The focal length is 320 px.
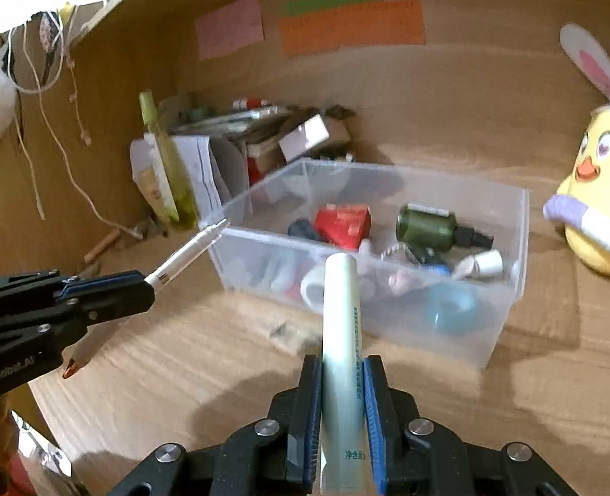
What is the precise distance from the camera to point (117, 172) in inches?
19.14

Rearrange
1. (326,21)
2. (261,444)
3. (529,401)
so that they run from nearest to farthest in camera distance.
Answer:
(261,444) < (529,401) < (326,21)

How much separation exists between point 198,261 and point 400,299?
0.27 meters

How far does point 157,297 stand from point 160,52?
18.97 inches

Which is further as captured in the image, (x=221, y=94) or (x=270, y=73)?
(x=221, y=94)

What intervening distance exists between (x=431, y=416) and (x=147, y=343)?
0.25 metres

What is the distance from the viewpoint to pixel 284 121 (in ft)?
1.39

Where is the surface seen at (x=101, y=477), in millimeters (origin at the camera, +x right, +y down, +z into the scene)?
(-160, 160, 156)

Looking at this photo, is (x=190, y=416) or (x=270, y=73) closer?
(x=190, y=416)

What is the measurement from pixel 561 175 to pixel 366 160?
0.28 m

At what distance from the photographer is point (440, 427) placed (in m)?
0.07

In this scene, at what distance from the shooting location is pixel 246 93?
49.2 centimetres

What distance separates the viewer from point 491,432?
144 millimetres

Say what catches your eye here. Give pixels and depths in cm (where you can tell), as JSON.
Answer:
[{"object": "worktop", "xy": [577, 409], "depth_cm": 13.2}, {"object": "clear bin", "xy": [509, 274]}, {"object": "tube", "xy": [341, 306], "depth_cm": 13.2}]

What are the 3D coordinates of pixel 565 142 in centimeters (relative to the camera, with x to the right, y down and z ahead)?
(31.0, -14.3, 28.2)

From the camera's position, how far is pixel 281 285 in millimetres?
265

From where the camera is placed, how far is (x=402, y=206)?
1.084 ft

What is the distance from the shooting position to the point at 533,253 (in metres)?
0.28
